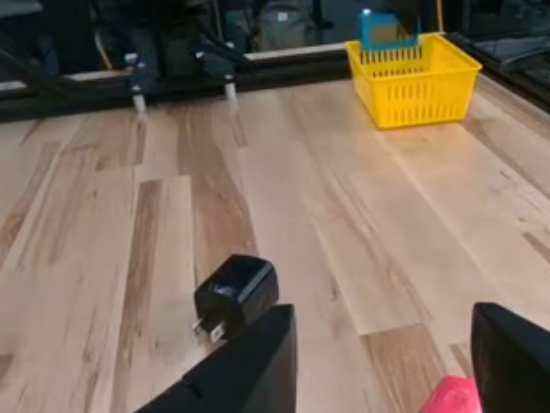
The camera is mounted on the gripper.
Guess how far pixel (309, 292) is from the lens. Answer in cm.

36 cm

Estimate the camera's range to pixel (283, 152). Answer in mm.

575 mm

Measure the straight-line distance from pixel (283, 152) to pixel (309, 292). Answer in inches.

9 in

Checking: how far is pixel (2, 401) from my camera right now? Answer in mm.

311 mm

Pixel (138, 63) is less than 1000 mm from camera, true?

Yes

